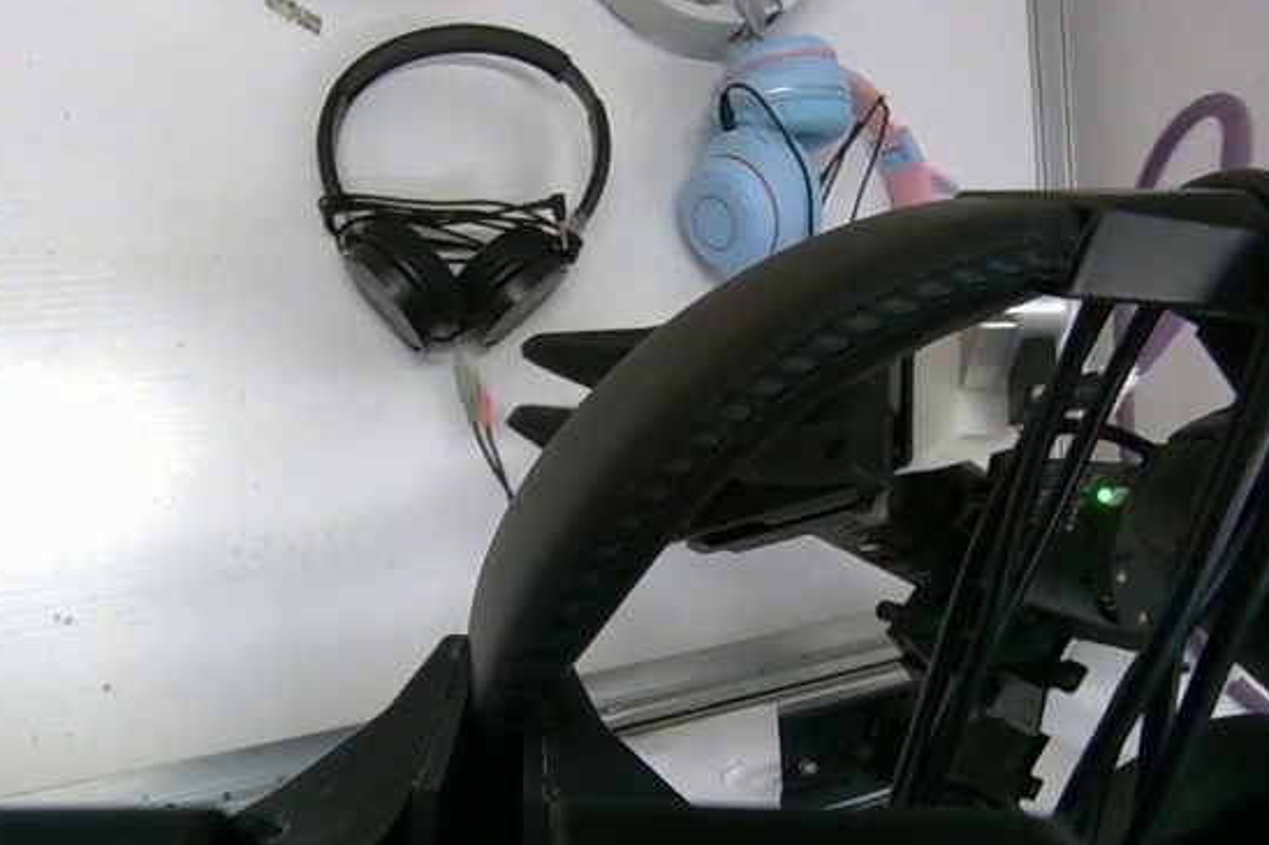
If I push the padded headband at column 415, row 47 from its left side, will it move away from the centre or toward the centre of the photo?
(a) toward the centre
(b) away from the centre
a
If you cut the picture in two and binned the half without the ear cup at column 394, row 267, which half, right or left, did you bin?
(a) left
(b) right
b
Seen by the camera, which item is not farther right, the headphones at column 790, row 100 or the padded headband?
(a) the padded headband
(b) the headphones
a
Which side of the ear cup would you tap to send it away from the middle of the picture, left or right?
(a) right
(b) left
a
